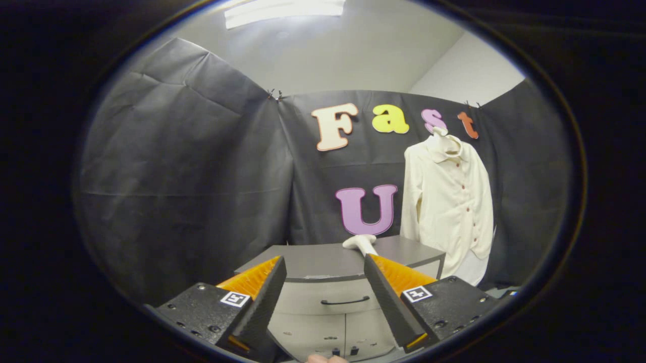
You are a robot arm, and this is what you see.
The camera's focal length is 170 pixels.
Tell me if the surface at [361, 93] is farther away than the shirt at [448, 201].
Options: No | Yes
Yes

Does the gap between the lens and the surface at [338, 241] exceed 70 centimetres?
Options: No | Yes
Yes

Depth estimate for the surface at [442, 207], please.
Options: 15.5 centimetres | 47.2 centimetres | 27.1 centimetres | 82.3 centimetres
47.2 centimetres

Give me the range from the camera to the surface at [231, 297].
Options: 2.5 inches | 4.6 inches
2.5 inches

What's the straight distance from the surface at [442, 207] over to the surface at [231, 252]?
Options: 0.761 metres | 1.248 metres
0.761 metres

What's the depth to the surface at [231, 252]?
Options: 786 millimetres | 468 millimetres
468 millimetres

